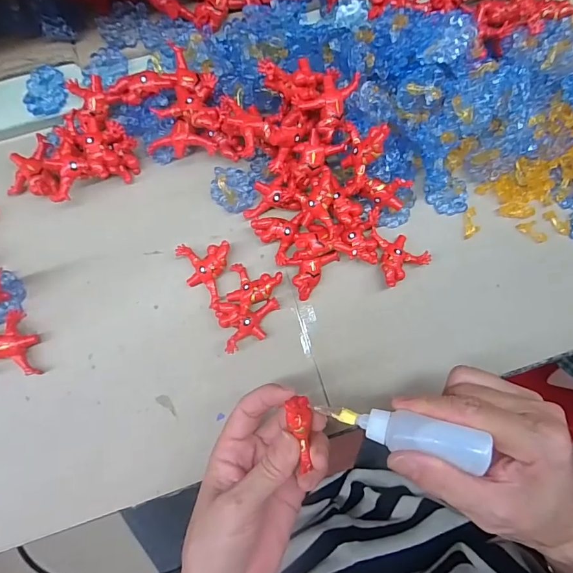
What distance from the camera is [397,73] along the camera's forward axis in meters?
0.28

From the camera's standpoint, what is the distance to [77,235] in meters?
0.33

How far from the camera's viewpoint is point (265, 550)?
0.25 metres

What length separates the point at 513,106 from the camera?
0.28 meters

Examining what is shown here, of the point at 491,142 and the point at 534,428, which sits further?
the point at 491,142

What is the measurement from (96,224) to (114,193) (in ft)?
0.09

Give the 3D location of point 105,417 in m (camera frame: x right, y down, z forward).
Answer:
(-0.131, 0.096, 0.309)

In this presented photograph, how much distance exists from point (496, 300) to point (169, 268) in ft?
0.82

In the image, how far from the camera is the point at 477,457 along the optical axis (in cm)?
19.1

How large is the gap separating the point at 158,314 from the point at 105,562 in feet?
1.86

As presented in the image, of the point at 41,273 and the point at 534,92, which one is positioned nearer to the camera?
the point at 534,92

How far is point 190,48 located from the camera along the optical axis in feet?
1.02

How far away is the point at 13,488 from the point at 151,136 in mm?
275

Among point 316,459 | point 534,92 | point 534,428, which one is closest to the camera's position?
point 534,428

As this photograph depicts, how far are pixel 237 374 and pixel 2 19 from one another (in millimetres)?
311

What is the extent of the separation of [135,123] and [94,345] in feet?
0.55

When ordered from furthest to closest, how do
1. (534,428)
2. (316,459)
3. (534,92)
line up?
1. (534,92)
2. (316,459)
3. (534,428)

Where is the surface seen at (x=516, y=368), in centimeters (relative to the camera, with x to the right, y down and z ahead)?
(17.5, 6.2, 29.2)

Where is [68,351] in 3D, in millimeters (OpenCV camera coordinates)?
(-160, 48, 316)

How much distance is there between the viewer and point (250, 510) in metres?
0.23

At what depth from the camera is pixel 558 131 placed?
28.6 centimetres

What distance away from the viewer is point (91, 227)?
0.33 metres

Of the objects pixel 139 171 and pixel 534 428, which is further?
pixel 139 171
